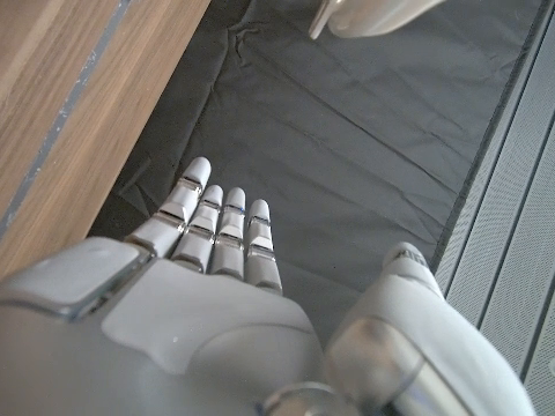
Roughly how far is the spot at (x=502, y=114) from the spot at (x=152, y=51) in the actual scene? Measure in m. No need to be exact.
about 0.99m
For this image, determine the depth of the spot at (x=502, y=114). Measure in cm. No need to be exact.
about 84cm
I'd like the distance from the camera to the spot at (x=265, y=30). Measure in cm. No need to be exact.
about 60cm
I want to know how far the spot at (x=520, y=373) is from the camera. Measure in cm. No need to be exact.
about 105cm
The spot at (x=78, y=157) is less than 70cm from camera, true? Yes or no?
yes
